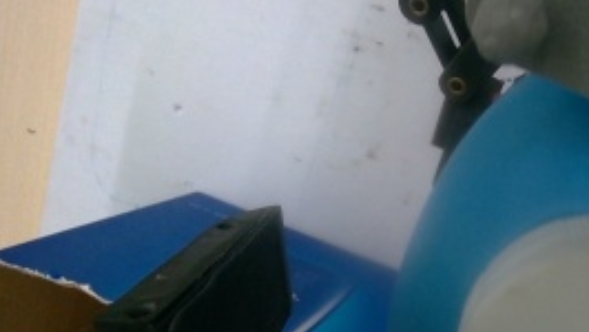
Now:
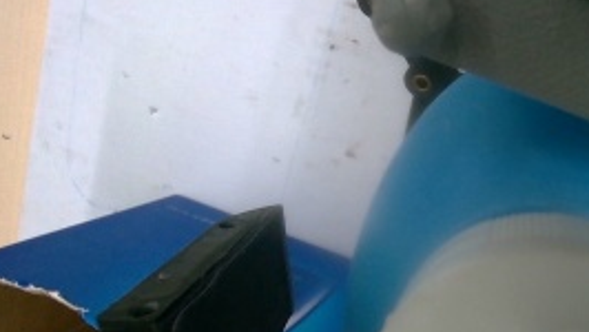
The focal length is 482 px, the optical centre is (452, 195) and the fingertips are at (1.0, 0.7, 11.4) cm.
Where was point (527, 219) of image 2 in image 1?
out of view
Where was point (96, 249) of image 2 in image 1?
[122, 244]
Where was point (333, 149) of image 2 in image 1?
[354, 150]
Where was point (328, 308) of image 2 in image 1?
[350, 307]
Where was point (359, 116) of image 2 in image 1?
[382, 117]
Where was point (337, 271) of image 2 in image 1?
[358, 271]
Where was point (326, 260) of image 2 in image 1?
[345, 260]
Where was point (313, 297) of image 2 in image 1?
[333, 297]
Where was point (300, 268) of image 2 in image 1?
[320, 268]
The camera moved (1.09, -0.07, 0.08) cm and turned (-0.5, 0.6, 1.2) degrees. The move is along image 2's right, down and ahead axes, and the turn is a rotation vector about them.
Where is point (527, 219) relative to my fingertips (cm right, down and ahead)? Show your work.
Same point in image 1: out of view, so can't triangulate
Depth ≈ 6.5 cm
Right of the camera = (x - centre x) * depth / focal length = (527 - 452) * 6.5 / 482 = 1.0 cm
Down from the camera = (y - centre y) * depth / focal length = (219 - 195) * 6.5 / 482 = 0.3 cm
From the fingertips = (right, down, depth) - fingertips = (1.0, 0.3, 6.5) - (1.0, 0.7, 11.4) = (0.0, -0.4, -4.9) cm
Would closing now pinch that exact spot? no
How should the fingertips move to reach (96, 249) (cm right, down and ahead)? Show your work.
Same point in image 1: (122, 244)
Lens distortion: small
Without the rotation = (122, 244) rotated by (0.5, -0.6, -1.2) degrees = (116, 247)
Shift in x = 116 - 96 = 20 px
Pixels from centre = 116 - 452 = -336 px
Depth = (focal length * move right - pixels from centre * move ahead) / shift = (482 * 1.09 - (-336) * 0.08) / 20 = (525.38 - (-26.88)) / 20 = 552.26 / 20 = 27.6 cm
Right of the camera ≈ -20.6 cm
Down from the camera ≈ 3.1 cm
From the fingertips = (right, down, depth) - fingertips = (-20.6, 3.1, 27.6) - (1.0, 0.7, 11.4) = (-21.6, 2.4, 16.2) cm
Would closing now pinch that exact spot? no
